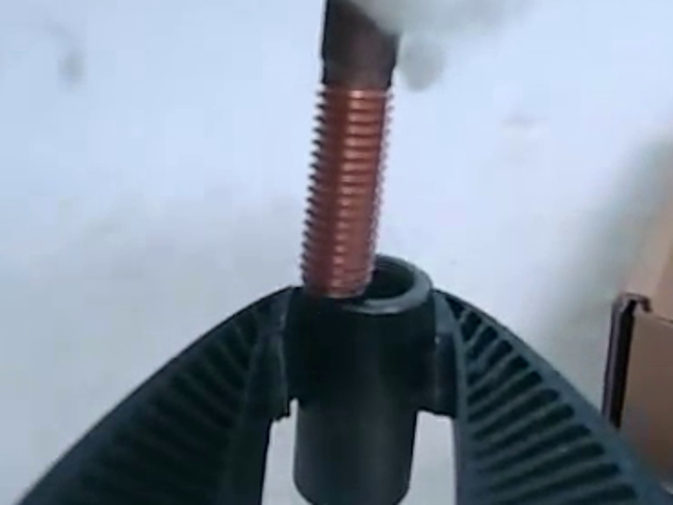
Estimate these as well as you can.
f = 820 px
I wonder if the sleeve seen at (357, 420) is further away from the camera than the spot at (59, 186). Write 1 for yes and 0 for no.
0
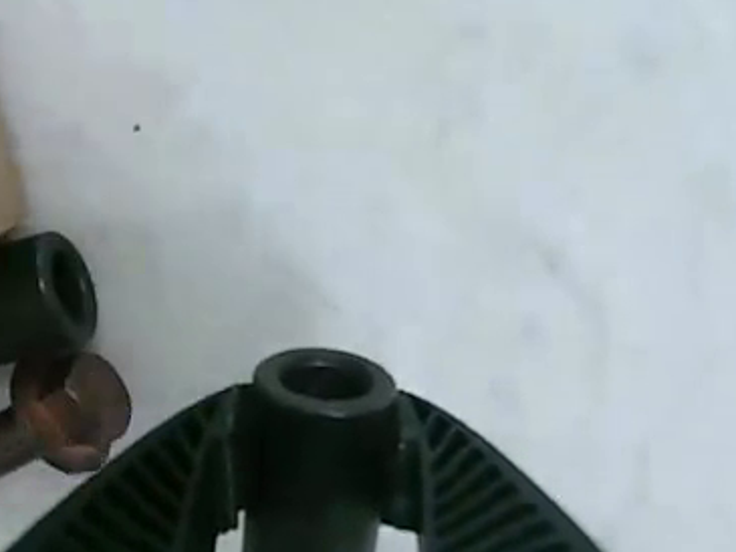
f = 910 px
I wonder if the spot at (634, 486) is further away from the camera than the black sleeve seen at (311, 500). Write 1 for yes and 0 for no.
1
